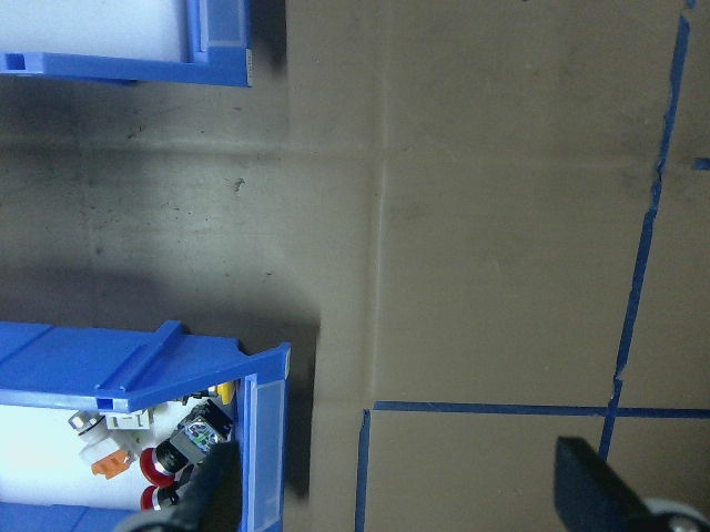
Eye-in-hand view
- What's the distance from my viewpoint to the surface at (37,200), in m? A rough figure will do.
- approx. 0.43 metres
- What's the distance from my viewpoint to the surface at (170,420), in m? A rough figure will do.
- approx. 0.46 metres
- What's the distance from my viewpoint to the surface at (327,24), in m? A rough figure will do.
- approx. 0.39 metres
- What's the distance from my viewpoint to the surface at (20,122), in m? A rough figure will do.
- approx. 0.41 metres
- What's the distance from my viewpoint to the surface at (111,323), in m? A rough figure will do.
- approx. 0.46 metres
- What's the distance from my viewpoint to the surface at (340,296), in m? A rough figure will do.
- approx. 0.46 metres
